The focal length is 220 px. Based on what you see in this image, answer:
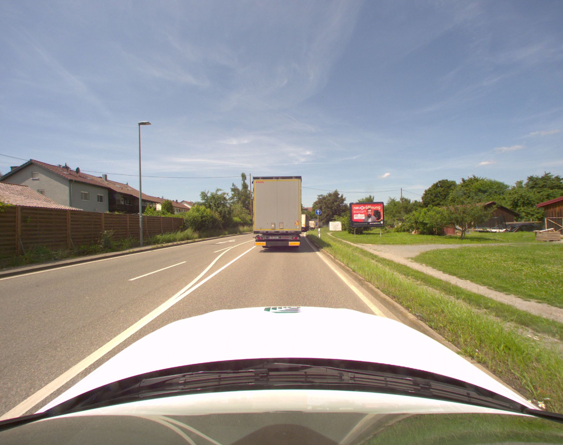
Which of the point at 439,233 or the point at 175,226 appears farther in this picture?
the point at 439,233

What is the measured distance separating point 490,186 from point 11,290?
64.3 m

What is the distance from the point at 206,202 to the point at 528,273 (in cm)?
2964

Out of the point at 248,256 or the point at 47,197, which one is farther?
the point at 47,197

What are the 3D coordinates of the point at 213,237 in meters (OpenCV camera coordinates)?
(-7.09, 1.55, 23.28)

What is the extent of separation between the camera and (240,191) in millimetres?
54822

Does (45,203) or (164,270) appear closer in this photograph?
(164,270)

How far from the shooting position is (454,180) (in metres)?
61.5

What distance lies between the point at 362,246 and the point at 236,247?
10.4 m

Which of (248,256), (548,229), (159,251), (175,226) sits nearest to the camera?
(248,256)

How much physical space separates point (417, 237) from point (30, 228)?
90.3ft

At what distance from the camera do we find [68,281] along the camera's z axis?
6095 mm

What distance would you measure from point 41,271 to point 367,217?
25.8 metres

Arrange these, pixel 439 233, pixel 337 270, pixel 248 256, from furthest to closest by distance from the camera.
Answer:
pixel 439 233 > pixel 248 256 > pixel 337 270

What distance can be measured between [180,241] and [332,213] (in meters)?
36.4

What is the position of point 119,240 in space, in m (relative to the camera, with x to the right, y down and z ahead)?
(-9.59, 1.06, 13.14)

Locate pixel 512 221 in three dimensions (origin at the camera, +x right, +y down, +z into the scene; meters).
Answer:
(34.10, -0.10, 33.55)

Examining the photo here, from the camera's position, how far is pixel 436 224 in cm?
2331

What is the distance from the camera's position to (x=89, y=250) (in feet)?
35.2

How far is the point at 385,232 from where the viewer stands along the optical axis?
33.5 m

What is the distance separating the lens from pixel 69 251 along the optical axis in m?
9.78

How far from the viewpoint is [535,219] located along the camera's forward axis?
3511 cm

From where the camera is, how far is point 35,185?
1130 inches
